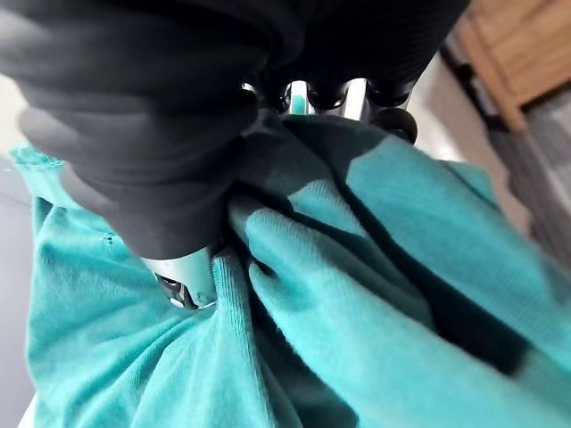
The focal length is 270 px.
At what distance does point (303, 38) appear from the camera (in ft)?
0.204

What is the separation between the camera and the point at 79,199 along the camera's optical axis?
64 mm

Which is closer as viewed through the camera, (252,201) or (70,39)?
(70,39)

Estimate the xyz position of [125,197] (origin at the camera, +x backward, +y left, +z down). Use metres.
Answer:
(-0.060, 0.034, -0.006)

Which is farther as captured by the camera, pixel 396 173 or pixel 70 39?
pixel 396 173

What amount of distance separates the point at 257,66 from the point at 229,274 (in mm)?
52

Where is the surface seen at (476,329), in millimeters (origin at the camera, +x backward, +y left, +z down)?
(-65, -48, 26)

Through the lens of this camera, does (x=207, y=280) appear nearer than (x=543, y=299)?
No

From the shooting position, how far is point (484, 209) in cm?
6.6

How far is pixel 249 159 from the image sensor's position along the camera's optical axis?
72mm

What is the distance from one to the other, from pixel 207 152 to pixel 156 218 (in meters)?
0.022

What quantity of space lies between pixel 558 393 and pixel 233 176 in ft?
0.279

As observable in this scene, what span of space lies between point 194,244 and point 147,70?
43 mm

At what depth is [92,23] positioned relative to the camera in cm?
3.8

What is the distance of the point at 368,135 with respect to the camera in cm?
7.1

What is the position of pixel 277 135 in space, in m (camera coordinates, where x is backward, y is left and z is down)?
(-0.074, 0.000, -0.024)

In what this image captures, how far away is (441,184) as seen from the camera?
6.5 centimetres

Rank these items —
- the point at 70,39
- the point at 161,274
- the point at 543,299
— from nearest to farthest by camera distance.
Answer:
the point at 70,39, the point at 543,299, the point at 161,274

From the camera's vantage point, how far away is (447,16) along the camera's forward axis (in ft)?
0.217

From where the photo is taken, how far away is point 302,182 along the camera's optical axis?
0.069 metres

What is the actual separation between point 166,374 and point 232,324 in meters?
0.043

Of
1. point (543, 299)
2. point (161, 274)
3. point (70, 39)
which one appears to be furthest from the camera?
point (161, 274)

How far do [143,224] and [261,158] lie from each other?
0.112 ft
